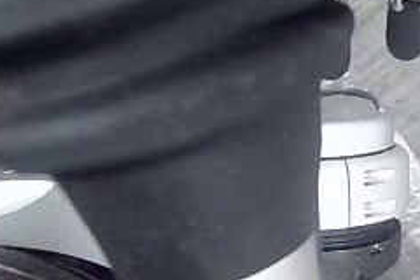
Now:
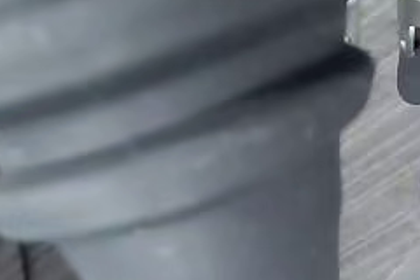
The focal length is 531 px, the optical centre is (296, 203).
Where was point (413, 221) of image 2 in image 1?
hidden
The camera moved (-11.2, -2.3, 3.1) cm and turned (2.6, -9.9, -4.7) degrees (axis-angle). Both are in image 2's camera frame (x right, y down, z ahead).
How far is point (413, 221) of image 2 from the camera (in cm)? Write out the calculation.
Same point in image 1: hidden, so can't triangulate
Depth by eye ≈ 59.9 cm
